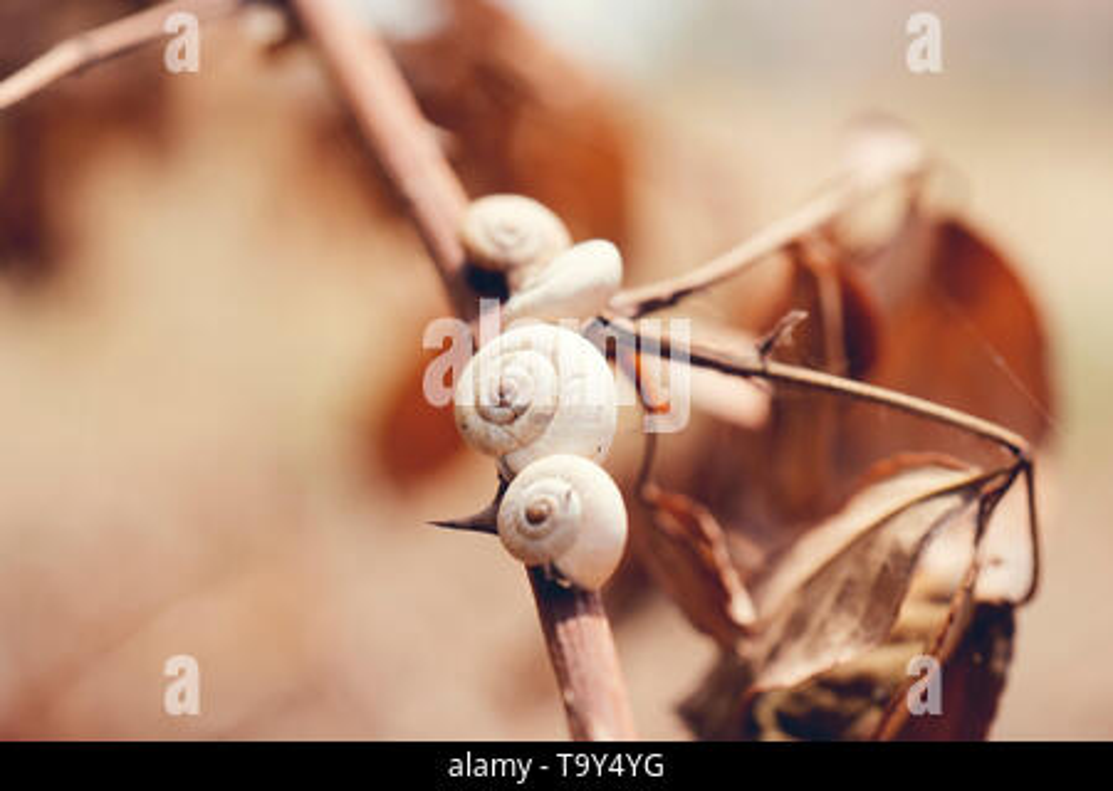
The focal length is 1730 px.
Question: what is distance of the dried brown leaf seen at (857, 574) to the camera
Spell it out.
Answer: One hundred sixty-three millimetres.

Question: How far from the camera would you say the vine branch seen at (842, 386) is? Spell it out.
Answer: One hundred fifty-three millimetres.

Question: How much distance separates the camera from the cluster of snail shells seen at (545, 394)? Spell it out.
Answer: One hundred forty-two millimetres.

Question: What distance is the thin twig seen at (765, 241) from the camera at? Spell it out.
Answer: One hundred eighty-four millimetres.

